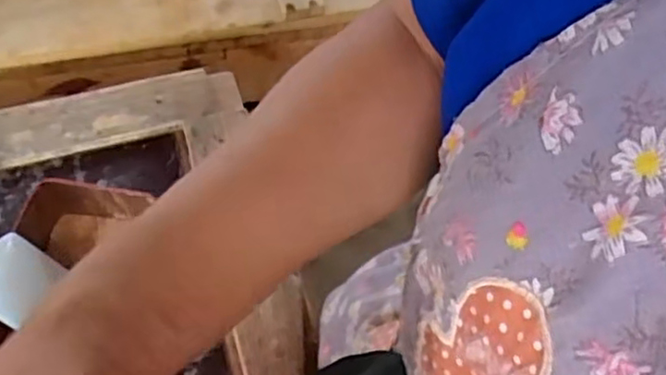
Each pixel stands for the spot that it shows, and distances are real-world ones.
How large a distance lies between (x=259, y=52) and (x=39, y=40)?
0.777 ft

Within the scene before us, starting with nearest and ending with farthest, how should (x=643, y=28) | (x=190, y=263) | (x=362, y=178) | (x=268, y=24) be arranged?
1. (x=643, y=28)
2. (x=190, y=263)
3. (x=362, y=178)
4. (x=268, y=24)

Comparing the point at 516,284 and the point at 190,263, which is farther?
the point at 190,263

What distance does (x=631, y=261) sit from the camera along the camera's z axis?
0.19m

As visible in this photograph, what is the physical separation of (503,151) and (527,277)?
0.04m

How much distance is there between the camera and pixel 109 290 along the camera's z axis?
0.22 metres

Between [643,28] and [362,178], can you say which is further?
[362,178]

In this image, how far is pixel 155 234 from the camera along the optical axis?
24.1cm

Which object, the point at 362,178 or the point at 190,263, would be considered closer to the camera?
the point at 190,263

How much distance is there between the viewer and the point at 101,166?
59.4 cm

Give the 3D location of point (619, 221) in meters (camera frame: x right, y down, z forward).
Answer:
(0.080, 0.009, 0.192)

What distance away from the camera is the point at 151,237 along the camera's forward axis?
0.24 m

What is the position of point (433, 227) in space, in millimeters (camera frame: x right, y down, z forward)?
(37, 14, 251)

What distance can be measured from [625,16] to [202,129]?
0.47 meters

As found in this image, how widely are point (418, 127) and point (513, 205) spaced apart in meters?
0.09

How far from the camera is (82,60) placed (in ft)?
2.42

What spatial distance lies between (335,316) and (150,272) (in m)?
0.26

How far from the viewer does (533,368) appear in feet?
0.67

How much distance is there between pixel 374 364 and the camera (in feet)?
1.16

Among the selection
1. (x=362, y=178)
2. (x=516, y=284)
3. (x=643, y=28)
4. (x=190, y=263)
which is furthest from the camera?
(x=362, y=178)

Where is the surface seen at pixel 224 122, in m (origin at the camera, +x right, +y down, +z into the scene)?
(-0.099, -0.060, 0.618)

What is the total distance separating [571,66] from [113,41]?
62.0 centimetres

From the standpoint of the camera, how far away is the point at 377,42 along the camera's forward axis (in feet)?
1.00
